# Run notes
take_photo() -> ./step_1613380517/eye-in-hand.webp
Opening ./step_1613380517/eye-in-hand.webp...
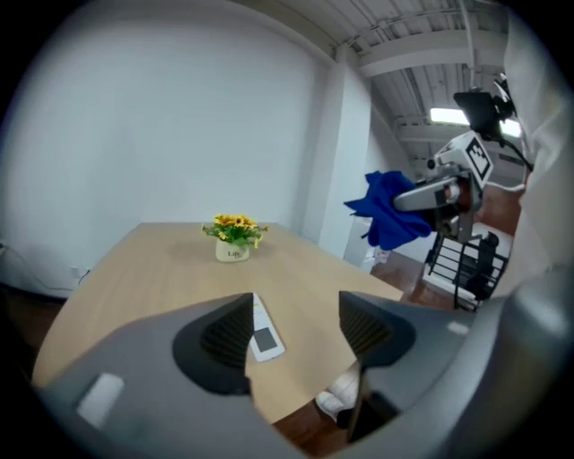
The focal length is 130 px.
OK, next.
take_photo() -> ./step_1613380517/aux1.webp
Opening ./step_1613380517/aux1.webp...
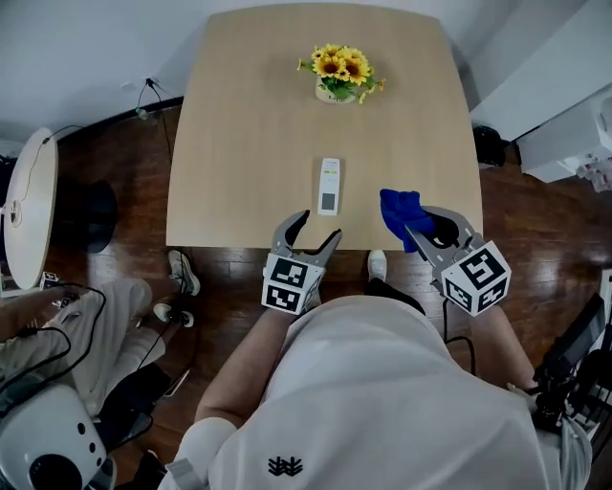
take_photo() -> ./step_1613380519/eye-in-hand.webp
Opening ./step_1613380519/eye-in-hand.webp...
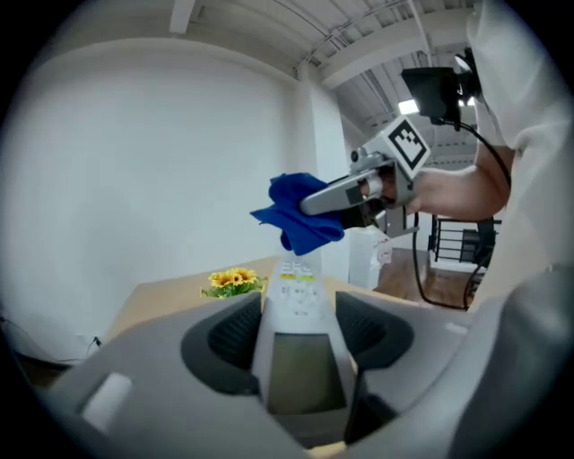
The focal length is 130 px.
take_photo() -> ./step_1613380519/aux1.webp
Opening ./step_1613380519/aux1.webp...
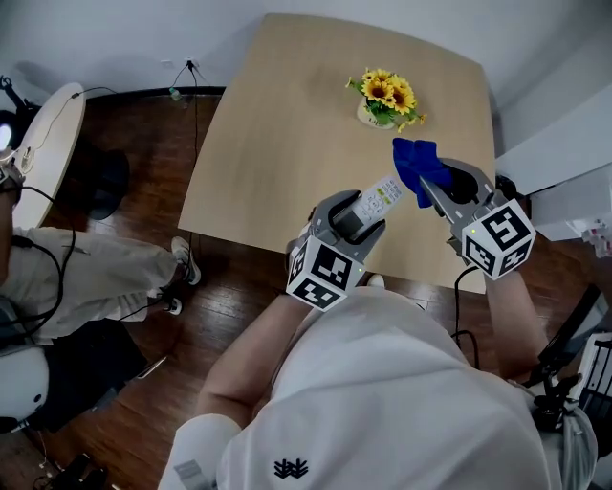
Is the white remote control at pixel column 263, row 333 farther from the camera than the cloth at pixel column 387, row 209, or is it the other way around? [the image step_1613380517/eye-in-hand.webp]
The white remote control.
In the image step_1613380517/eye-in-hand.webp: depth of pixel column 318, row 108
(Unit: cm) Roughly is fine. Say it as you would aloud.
One hundred one centimetres.
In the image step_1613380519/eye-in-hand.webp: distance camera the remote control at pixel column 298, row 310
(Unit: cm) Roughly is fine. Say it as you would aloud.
Ten centimetres.
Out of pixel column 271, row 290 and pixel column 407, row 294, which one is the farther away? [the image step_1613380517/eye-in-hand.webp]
Pixel column 407, row 294.
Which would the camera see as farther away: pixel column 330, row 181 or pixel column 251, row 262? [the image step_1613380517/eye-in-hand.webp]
Pixel column 330, row 181.
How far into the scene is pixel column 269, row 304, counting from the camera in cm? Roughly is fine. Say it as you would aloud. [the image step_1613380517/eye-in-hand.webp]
Thirty centimetres.
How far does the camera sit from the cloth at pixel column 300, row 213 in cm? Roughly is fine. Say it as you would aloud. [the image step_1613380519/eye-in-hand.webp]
Sixteen centimetres.
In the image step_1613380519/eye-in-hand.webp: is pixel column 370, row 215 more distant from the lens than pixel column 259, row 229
No.
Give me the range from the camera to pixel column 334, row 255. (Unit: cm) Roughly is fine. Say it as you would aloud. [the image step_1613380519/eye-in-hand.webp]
One hundred twenty centimetres.
